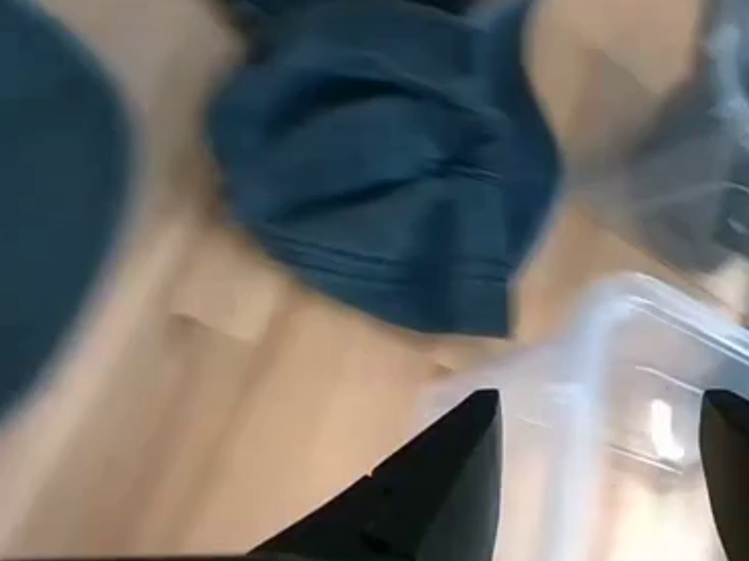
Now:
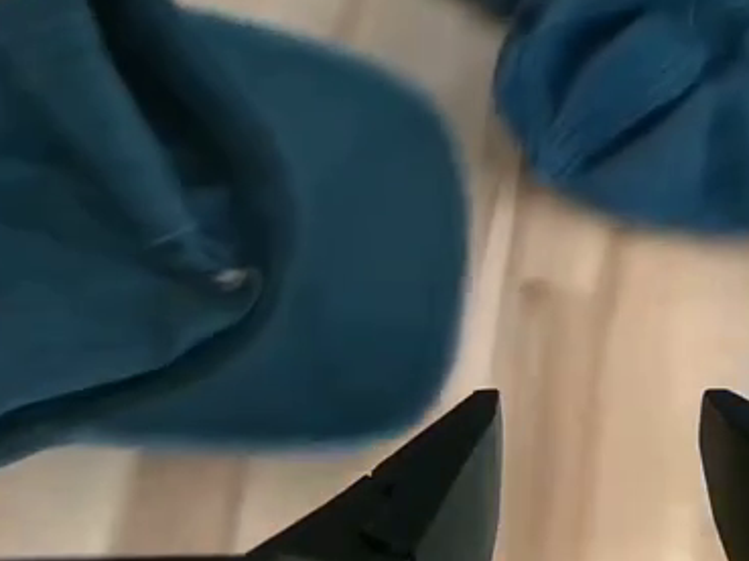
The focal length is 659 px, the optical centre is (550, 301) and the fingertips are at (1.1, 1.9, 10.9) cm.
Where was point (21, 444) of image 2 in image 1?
out of view
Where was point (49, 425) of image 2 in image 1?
out of view
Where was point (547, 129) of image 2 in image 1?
[252, 166]
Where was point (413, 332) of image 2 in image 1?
[13, 341]
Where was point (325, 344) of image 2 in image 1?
out of view
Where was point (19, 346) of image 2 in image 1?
out of view
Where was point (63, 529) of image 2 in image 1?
out of view
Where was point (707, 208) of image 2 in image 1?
[397, 292]
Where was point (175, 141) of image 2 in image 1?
out of view
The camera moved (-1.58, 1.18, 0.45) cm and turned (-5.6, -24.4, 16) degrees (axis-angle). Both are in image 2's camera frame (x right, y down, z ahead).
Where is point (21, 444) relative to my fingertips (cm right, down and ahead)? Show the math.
Match in image 1: out of view, so can't triangulate
Depth by eye: about 18.9 cm
Right of the camera: about -15.4 cm
Down from the camera: about 4.2 cm
From the fingertips = (right, down, depth) - fingertips = (-15.4, 4.2, 18.9) - (1.1, 1.9, 10.9) = (-16.5, 2.3, 8.0) cm
Between the fingers? no
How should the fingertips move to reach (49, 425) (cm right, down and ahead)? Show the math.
Match in image 1: out of view, so can't triangulate
Depth by eye: about 19.3 cm
Right of the camera: about -14.9 cm
Down from the camera: about 3.7 cm
From the fingertips = (right, down, depth) - fingertips = (-14.9, 3.7, 19.3) - (1.1, 1.9, 10.9) = (-16.0, 1.8, 8.4) cm
Between the fingers? no
